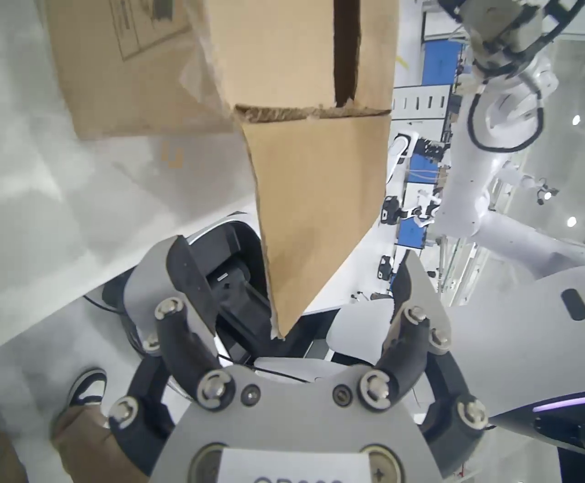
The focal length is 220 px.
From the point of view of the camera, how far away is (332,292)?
9.689ft

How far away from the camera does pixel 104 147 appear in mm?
168

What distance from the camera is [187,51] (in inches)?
2.77

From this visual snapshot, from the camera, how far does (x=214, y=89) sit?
7.3cm

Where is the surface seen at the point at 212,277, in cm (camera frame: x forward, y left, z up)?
(74.6, 29.7, -12.5)

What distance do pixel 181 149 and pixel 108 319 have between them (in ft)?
2.596

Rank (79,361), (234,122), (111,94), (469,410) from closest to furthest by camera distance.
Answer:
(469,410) < (234,122) < (111,94) < (79,361)

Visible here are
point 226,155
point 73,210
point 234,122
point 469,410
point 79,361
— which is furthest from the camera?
point 79,361

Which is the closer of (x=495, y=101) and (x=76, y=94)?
(x=76, y=94)

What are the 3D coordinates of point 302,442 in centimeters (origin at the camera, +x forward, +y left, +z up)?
(5.1, -0.1, -4.9)

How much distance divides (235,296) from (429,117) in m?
2.999

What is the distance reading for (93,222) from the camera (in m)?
0.171

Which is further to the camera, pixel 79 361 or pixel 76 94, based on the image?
pixel 79 361

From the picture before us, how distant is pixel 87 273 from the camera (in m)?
0.173

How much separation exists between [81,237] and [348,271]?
3.526 meters

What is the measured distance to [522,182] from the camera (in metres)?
1.530

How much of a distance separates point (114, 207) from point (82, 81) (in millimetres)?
101

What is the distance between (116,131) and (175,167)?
0.107 m

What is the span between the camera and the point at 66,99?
131 millimetres

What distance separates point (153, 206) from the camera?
0.211 meters

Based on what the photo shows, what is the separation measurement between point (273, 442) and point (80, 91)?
19.6 centimetres

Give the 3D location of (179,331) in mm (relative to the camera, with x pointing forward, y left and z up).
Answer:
(73, 41, -31)

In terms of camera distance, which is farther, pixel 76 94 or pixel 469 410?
pixel 76 94
